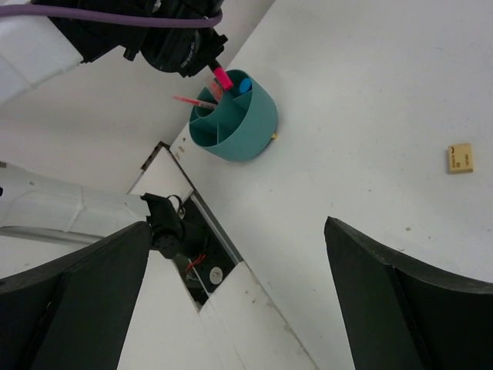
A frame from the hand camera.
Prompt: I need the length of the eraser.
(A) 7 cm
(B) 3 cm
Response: B

